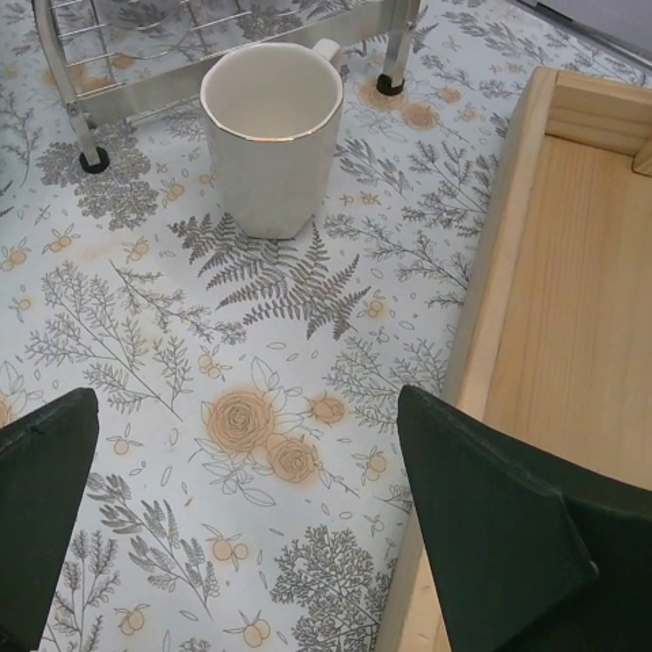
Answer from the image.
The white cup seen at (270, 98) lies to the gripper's right.
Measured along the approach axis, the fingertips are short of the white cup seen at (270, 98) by 25 cm.
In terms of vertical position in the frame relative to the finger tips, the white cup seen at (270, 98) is further up.
